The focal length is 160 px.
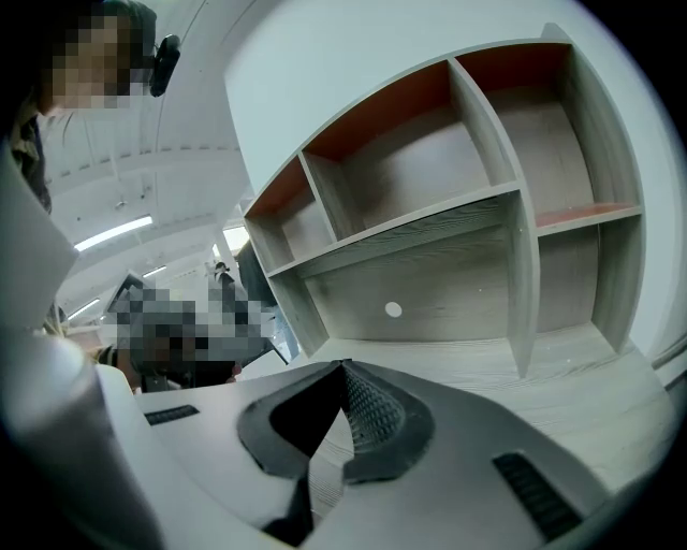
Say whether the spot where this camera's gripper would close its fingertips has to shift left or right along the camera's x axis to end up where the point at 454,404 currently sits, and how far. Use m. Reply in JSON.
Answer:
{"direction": "right", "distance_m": 0.052}

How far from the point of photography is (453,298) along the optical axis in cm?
34.6

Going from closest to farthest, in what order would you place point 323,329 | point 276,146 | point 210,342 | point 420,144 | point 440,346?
point 210,342
point 420,144
point 440,346
point 276,146
point 323,329

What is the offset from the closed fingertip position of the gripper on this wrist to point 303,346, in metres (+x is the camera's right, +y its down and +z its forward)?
(-0.137, 0.185, 0.446)

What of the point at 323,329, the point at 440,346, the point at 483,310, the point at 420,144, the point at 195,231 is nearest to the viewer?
the point at 420,144

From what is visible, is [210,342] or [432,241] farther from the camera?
[432,241]

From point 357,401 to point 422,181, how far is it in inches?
15.19

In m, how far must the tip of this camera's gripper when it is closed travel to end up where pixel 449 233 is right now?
0.329

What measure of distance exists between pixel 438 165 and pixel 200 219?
4207mm

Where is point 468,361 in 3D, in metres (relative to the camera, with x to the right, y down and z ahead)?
(0.290, 0.187, 0.295)

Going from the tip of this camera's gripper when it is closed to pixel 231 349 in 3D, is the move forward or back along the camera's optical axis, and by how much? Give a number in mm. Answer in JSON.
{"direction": "forward", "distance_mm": 38}

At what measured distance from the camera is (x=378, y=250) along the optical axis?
39.3 centimetres

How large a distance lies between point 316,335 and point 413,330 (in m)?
0.362

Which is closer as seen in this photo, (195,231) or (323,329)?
(323,329)

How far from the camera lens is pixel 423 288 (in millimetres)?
382

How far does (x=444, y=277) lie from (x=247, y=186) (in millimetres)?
3372

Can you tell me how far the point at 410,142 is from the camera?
268 millimetres

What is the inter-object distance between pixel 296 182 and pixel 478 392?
644 mm

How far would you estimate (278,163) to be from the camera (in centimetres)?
46.0

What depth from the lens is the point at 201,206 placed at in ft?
7.736

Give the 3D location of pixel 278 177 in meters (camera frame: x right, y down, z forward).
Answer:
(-0.155, -0.247, 0.335)

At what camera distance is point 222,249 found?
3388mm

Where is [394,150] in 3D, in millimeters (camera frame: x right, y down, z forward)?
(114, -287, 293)

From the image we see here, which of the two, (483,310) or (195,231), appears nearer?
(483,310)

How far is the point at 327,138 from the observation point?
10.08 inches

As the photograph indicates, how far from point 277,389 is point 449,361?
413 millimetres

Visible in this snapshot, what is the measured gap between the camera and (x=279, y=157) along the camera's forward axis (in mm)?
447
